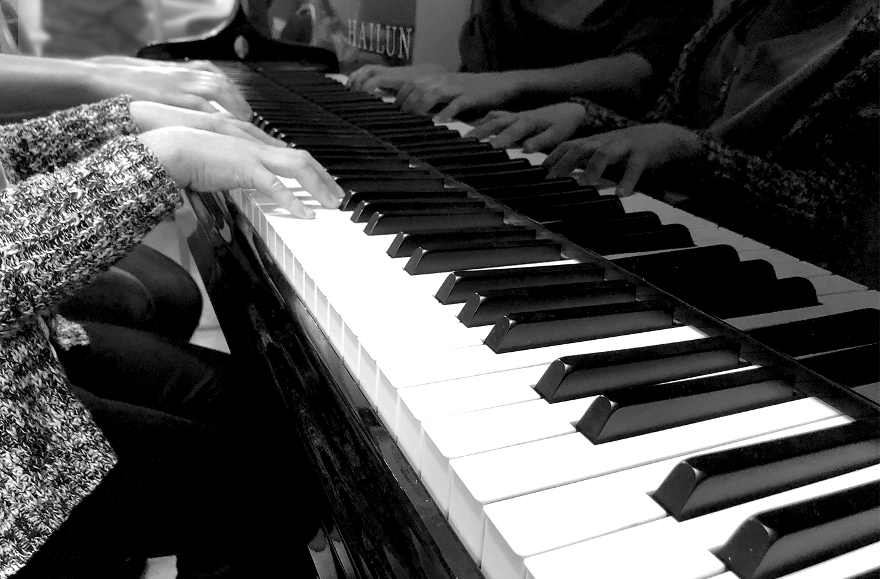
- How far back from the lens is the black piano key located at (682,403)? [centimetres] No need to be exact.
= 32
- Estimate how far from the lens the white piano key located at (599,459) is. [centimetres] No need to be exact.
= 29
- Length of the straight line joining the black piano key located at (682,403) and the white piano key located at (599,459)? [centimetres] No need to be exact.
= 4
